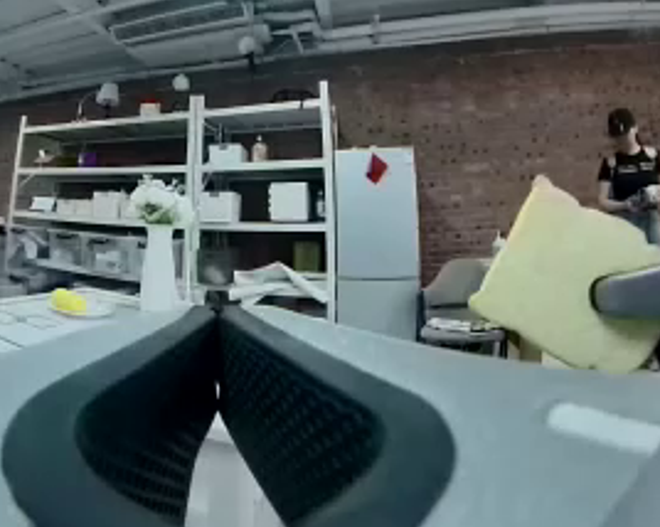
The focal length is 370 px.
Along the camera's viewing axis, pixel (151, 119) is 261.8 cm out.
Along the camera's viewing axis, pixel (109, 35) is 249.3 cm out.
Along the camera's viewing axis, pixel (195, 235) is 263.2 cm out.
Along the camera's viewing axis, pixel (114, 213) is 265.3 cm out.
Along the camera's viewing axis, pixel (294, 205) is 257.6 cm out.
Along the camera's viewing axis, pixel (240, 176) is 287.5 cm out.
